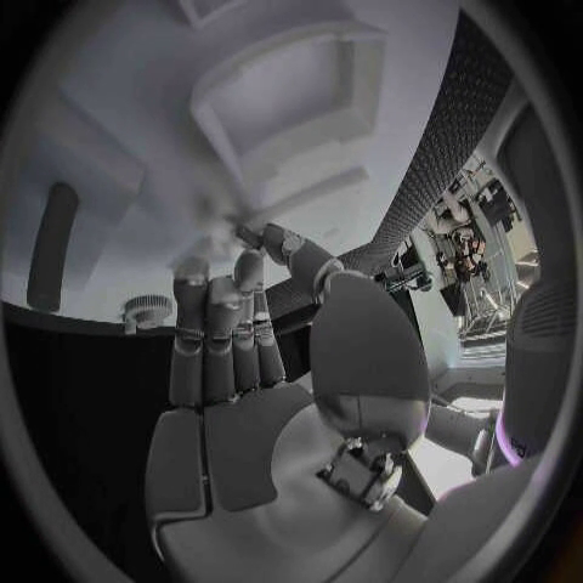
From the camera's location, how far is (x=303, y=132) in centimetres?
6.4

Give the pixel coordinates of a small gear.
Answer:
[148, 313]

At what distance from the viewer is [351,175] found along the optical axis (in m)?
0.105

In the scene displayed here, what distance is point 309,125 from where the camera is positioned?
0.208ft

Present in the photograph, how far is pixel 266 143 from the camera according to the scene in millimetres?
68

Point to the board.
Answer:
[120,98]

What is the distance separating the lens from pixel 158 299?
0.497 feet

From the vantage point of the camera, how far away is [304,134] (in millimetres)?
64

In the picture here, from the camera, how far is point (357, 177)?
105 mm

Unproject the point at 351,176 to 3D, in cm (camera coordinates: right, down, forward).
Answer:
(4.8, -6.8, 10.5)

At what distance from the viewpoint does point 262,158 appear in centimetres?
6.8

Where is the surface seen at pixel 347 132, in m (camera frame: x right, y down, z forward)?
(0.028, -0.059, 0.059)
